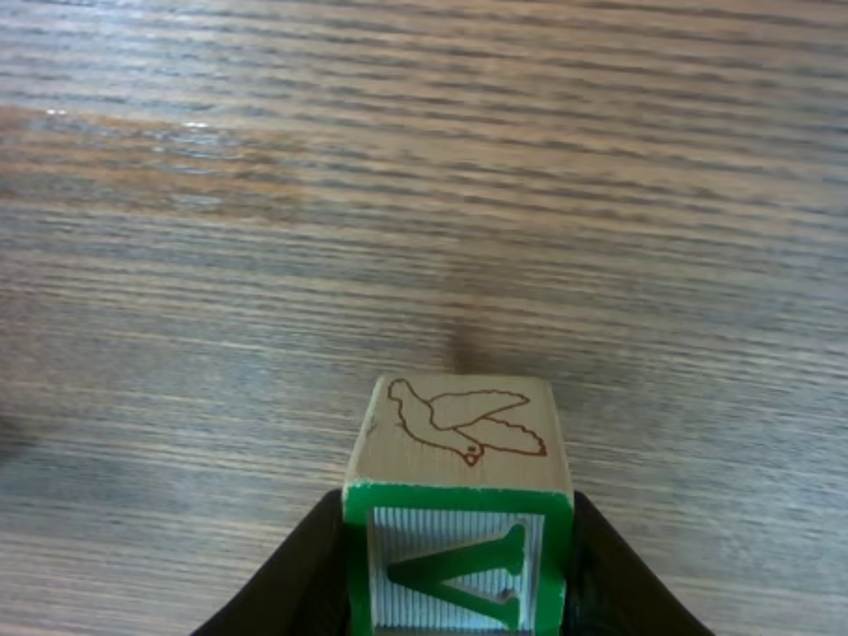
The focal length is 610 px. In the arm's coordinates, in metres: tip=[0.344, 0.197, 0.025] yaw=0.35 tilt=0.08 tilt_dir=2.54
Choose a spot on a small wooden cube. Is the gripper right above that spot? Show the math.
Small wooden cube: pixel (457, 483)
Spot straight below the gripper: (457, 520)
Error right in the image ≈ 0.000 m
Error up in the image ≈ 0.015 m
Image right, in the arm's axes = (cos(yaw), sin(yaw)) = (cos(0.35), sin(0.35)) = (0.939, 0.343)
Image up, in the arm's axes = (-sin(yaw), cos(yaw)) = (-0.343, 0.939)
Move = error right × image right + error up × image up = 0.000 × (0.939, 0.343) + 0.015 × (-0.343, 0.939) = (-0.005, 0.014) m
New position = tip + move = (0.344, 0.197) + (-0.005, 0.014) = (0.339, 0.211) m
Distance to move = √((-0.005)² + 0.014²) = 0.015 m
Lined up (within 0.02 m)? 0.015 < 0.02, so yes
